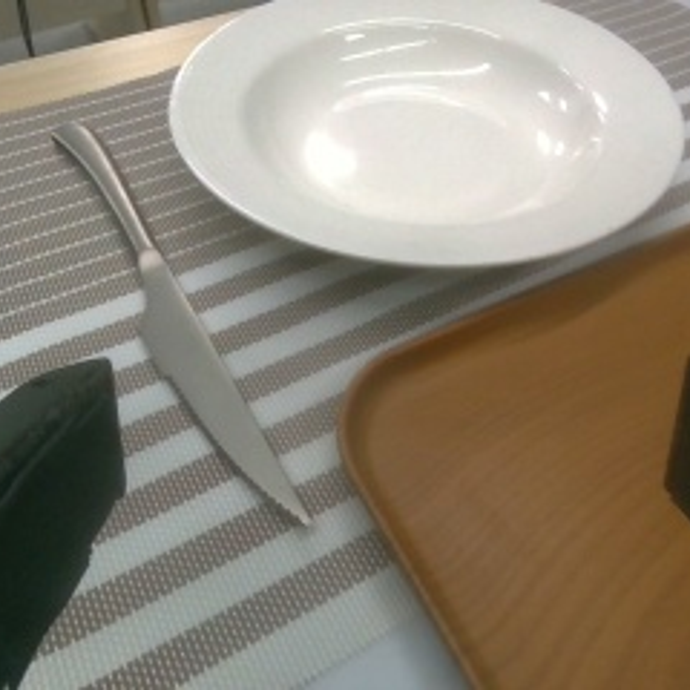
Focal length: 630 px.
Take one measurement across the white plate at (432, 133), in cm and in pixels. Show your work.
True size ≈ 20.1 cm
Edges: (173, 133), (682, 133)
Size in the image = 682 − 173 = 509 px
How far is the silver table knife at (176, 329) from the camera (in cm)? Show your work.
True size ≈ 2.0 cm
Edges: (148, 345), (198, 317)
Size in the image = √((198 − 148)² + (345 − 317)²) = 57 px
Depth = focal length × true size / size in the image = 630 × 2.0 / 57 = 22.1 cm
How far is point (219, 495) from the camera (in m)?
0.188
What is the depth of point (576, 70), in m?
0.285
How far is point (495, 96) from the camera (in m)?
0.301
